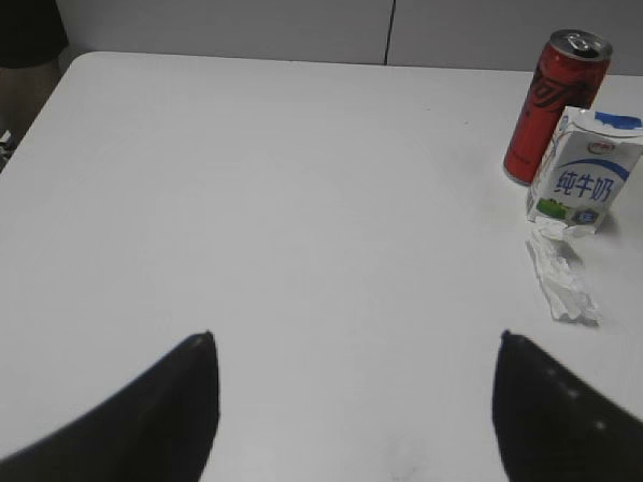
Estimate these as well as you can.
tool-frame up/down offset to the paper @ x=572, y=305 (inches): 5 down
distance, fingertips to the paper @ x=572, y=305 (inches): 14
